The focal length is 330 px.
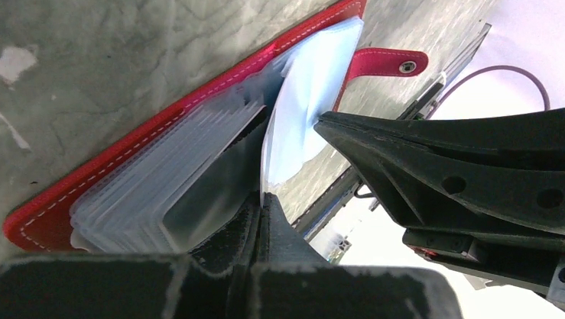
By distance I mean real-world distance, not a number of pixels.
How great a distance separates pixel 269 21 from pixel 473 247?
0.133 m

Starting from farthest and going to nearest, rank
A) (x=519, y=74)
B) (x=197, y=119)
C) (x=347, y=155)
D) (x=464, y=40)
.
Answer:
(x=519, y=74)
(x=464, y=40)
(x=347, y=155)
(x=197, y=119)

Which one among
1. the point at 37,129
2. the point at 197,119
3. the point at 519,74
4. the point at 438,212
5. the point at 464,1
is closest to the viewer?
the point at 37,129

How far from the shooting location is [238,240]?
90 mm

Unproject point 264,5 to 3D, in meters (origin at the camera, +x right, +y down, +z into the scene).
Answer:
(-0.006, -0.052, 0.110)

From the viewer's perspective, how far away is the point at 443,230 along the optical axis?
164mm

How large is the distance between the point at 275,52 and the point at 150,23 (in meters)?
0.057

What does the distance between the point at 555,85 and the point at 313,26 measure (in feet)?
2.081

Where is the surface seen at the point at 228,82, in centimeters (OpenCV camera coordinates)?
(-1.9, -2.8, 11.7)

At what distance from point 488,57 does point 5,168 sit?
2.401ft

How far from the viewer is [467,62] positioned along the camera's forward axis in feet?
2.037

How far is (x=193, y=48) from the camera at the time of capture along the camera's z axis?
98mm

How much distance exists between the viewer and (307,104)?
169mm

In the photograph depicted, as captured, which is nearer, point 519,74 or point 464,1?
point 464,1

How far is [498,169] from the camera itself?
0.426 feet

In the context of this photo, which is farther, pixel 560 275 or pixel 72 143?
pixel 560 275

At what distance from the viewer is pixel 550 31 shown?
0.532 m

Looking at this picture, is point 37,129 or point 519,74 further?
point 519,74

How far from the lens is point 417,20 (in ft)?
0.811

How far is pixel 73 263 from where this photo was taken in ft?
0.109

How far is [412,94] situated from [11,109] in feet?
1.323

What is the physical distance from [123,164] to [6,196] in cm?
2.9

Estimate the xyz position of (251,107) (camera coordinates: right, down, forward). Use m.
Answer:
(-0.012, -0.019, 0.122)
